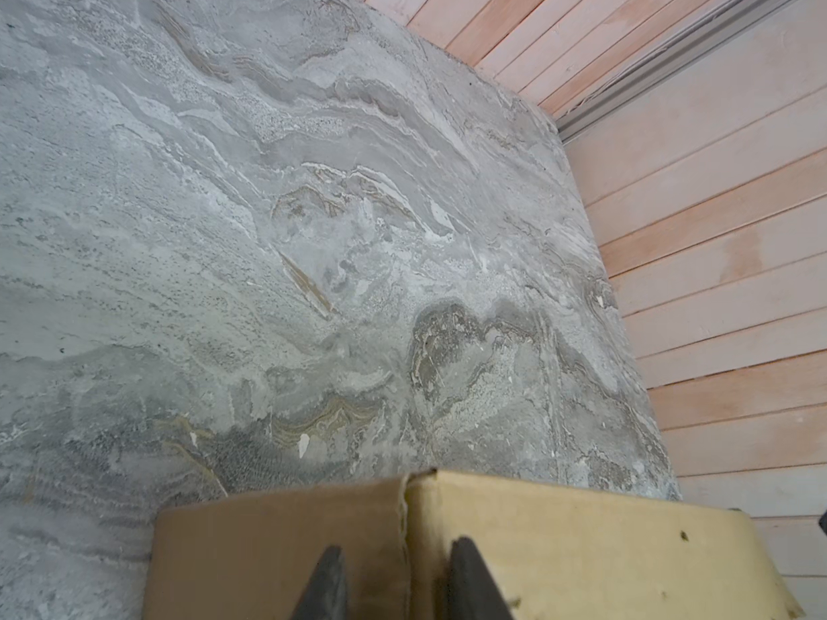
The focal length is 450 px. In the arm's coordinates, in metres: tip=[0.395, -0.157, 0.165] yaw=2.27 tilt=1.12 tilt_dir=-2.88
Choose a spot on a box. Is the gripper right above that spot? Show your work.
Box: pixel (569, 562)
Going straight down, the gripper lands at: (393, 569)
Offset right in the picture ~ 0.060 m
Offset up in the picture ~ 0.001 m
Picture right, in the arm's axes = (cos(yaw), sin(yaw)) = (cos(2.27), sin(2.27)) = (-0.644, 0.765)
Picture up, in the arm's axes = (-sin(yaw), cos(yaw)) = (-0.765, -0.644)
Move = offset right * picture right + offset up * picture up = 0.060 * (-0.644, 0.765) + 0.001 * (-0.765, -0.644) = (-0.039, 0.045) m
Target = tip + move = (0.395, -0.157) + (-0.039, 0.045) = (0.356, -0.112) m
Distance to move = sqrt((-0.039)**2 + 0.045**2) = 0.060 m
Lined up (within 0.02 m)? 0.060 >= 0.02, so no
